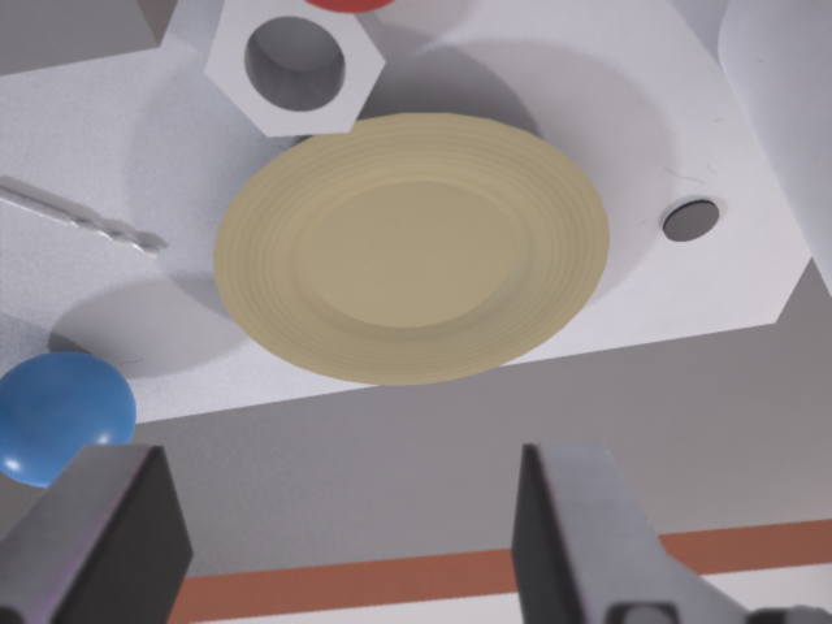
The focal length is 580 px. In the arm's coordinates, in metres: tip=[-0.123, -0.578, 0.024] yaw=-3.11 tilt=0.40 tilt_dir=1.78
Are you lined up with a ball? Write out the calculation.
Ball: at (60, 412)
Going straight down, the gripper lands at: (345, 105)
Offset right in the picture ≈ -0.122 m
Offset up in the picture ≈ -0.112 m
Picture right, in the arm's axes = (cos(yaw), sin(yaw)) = (cos(-3.11), sin(-3.11)) = (-1.000, -0.032)
Picture up, in the arm's axes = (-sin(yaw), cos(yaw)) = (0.032, -1.000)
Move = offset right × picture right + offset up × picture up = -0.122 × (-1.000, -0.032) + (-0.112) × (0.032, -1.000) = (0.118, 0.116) m
Goal = tip + move = (-0.123, -0.578) + (0.118, 0.116) = (-0.005, -0.462) m
Distance to move = √(0.118² + 0.116²) = 0.165 m
Lined up (within 0.02 m)? 0.165 ≥ 0.02, so no
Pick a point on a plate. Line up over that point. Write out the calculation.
Plate: at (411, 248)
Going straight down, the gripper lands at: (345, 105)
Offset right in the picture ≈ 0.018 m
Offset up in the picture ≈ -0.071 m
Picture right, in the arm's axes = (cos(yaw), sin(yaw)) = (cos(-3.11), sin(-3.11)) = (-1.000, -0.032)
Picture up, in the arm's axes = (-sin(yaw), cos(yaw)) = (0.032, -1.000)
Move = offset right × picture right + offset up × picture up = 0.018 × (-1.000, -0.032) + (-0.071) × (0.032, -1.000) = (-0.020, 0.070) m
Goal = tip + move = (-0.123, -0.578) + (-0.020, 0.070) = (-0.143, -0.508) m
Distance to move = √((-0.020)² + 0.070²) = 0.073 m
Lined up before the move (within 0.02 m)? 0.073 ≥ 0.02, so no
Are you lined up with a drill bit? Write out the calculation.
Drill bit: at (68, 220)
Going straight down, the gripper lands at: (345, 105)
Offset right in the picture ≈ -0.099 m
Offset up in the picture ≈ -0.048 m
Picture right, in the arm's axes = (cos(yaw), sin(yaw)) = (cos(-3.11), sin(-3.11)) = (-1.000, -0.032)
Picture up, in the arm's axes = (-sin(yaw), cos(yaw)) = (0.032, -1.000)
Move = offset right × picture right + offset up × picture up = -0.099 × (-1.000, -0.032) + (-0.048) × (0.032, -1.000) = (0.097, 0.051) m
Goal = tip + move = (-0.123, -0.578) + (0.097, 0.051) = (-0.026, -0.527) m
Distance to move = √(0.097² + 0.051²) = 0.110 m
Lined up (within 0.02 m)? 0.110 ≥ 0.02, so no
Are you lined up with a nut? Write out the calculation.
Nut: at (290, 90)
Going straight down, the gripper lands at: (345, 105)
Offset right in the picture ≈ -0.015 m
Offset up in the picture ≈ -0.001 m
Picture right, in the arm's axes = (cos(yaw), sin(yaw)) = (cos(-3.11), sin(-3.11)) = (-1.000, -0.032)
Picture up, in the arm's axes = (-sin(yaw), cos(yaw)) = (0.032, -1.000)
Move = offset right × picture right + offset up × picture up = -0.015 × (-1.000, -0.032) + (-0.001) × (0.032, -1.000) = (0.015, 0.001) m
Goal = tip + move = (-0.123, -0.578) + (0.015, 0.001) = (-0.108, -0.577) m
Distance to move = √(0.015² + 0.001²) = 0.015 m
Lined up (within 0.02 m)? 0.015 < 0.02, so yes
